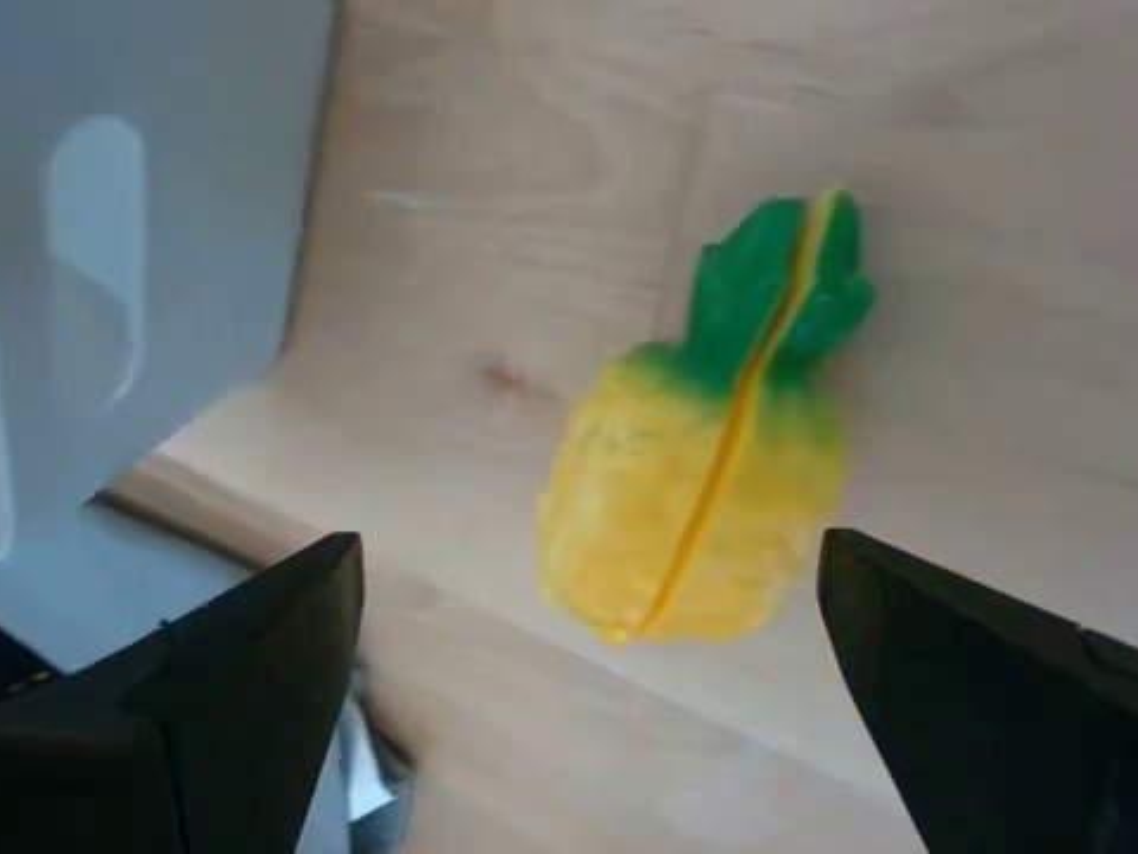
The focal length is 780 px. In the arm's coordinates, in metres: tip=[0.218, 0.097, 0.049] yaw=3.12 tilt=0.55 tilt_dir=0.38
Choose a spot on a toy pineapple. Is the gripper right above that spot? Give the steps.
Toy pineapple: pixel (688, 499)
Spot straight below the gripper: (646, 489)
Gap right in the image ≈ 0.006 m
Gap up in the image ≈ -0.001 m
Image right, in the arm's axes = (cos(yaw), sin(yaw)) = (cos(3.12), sin(3.12)) = (-1.000, 0.022)
Image up, in the arm's axes = (-sin(yaw), cos(yaw)) = (-0.022, -1.000)
Move = gap right * image right + gap up * image up = 0.006 * (-1.000, 0.022) + (-0.001) * (-0.022, -1.000) = (-0.006, 0.001) m
Goal = tip + move = (0.218, 0.097) + (-0.006, 0.001) = (0.212, 0.098) m
Length of the move = sqrt((-0.006)^2 + 0.001^2) = 0.006 m
Lined up (within 0.02 m)? 0.006 < 0.02, so yes
